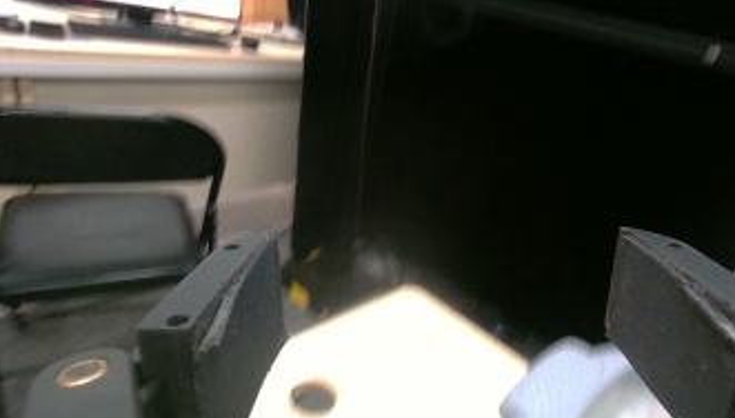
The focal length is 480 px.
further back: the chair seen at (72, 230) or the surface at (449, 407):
the chair seen at (72, 230)
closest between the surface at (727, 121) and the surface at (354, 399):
the surface at (354, 399)
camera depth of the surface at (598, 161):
1173 mm
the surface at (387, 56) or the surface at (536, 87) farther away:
the surface at (387, 56)
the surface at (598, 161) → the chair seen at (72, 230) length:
1234 mm
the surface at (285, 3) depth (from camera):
1963 mm
